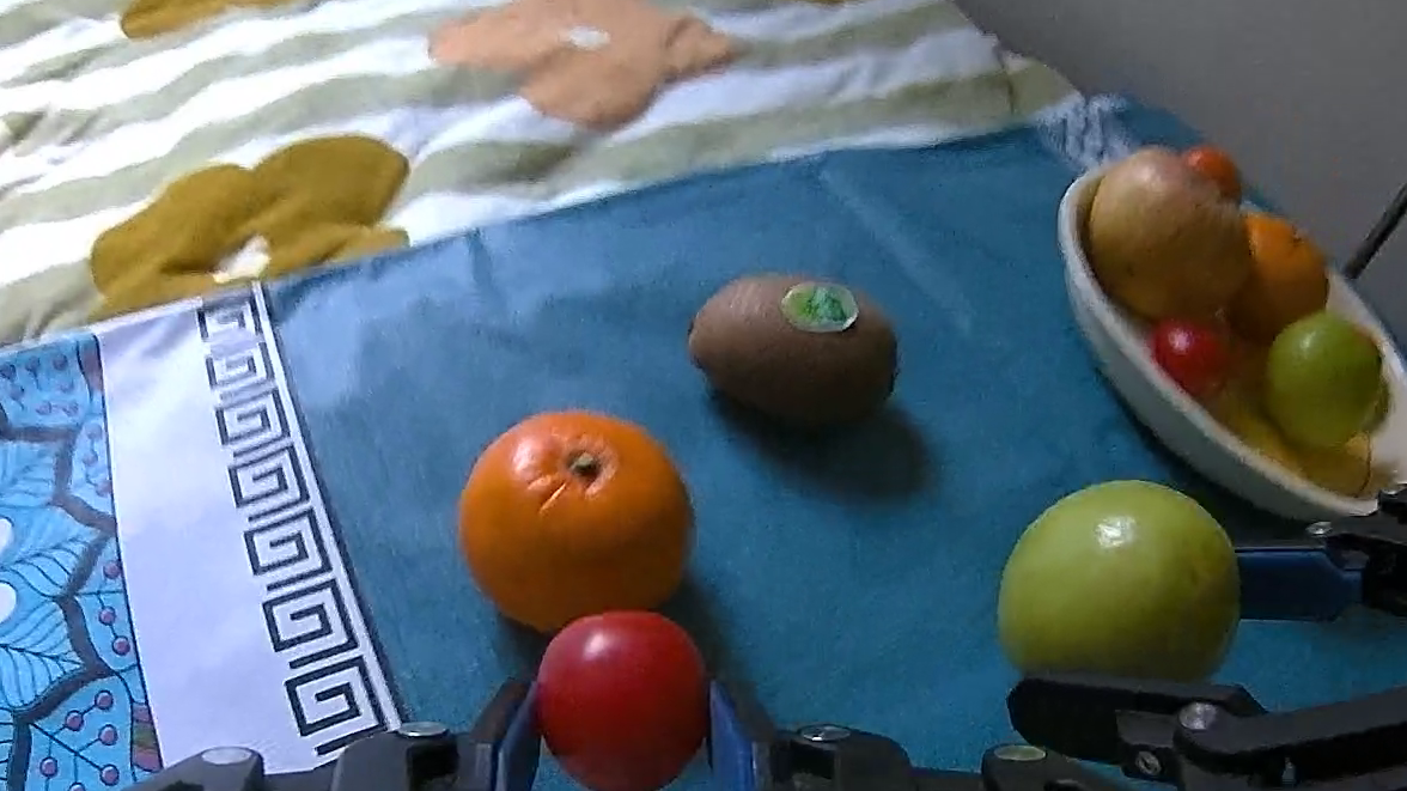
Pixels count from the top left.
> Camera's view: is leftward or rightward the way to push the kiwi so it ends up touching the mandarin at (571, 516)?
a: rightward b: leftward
b
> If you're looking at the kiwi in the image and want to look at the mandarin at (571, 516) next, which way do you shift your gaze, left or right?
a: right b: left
b
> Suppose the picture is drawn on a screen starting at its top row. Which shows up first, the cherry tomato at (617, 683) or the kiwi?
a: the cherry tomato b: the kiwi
b
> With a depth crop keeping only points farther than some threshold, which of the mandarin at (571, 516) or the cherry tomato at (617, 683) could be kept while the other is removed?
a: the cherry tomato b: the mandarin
b
